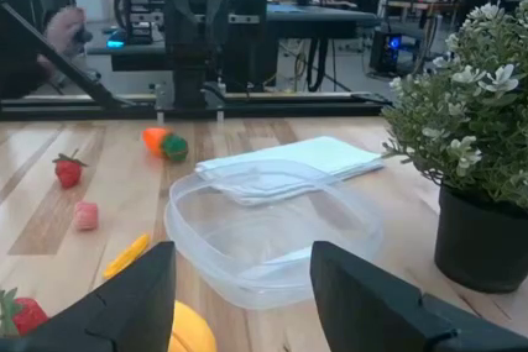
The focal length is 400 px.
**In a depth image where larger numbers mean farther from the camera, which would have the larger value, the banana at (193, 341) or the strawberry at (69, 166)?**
The strawberry

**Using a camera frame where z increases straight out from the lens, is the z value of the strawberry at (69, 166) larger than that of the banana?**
Yes

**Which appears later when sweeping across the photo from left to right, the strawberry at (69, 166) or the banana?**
The banana

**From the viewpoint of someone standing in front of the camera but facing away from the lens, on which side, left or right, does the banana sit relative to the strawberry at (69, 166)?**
Right

